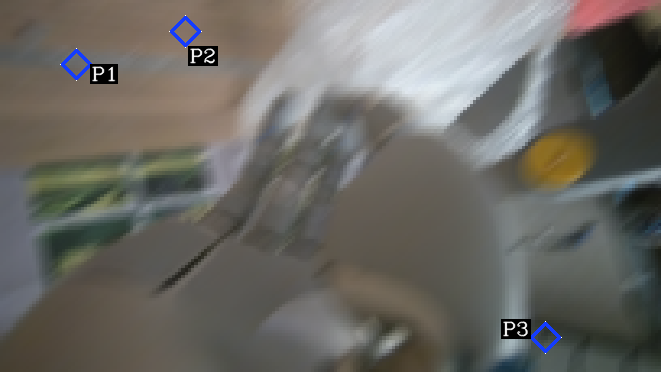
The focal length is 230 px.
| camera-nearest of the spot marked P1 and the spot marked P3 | the spot marked P1 |
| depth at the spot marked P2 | 20 cm |
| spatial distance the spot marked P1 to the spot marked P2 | 10 cm |
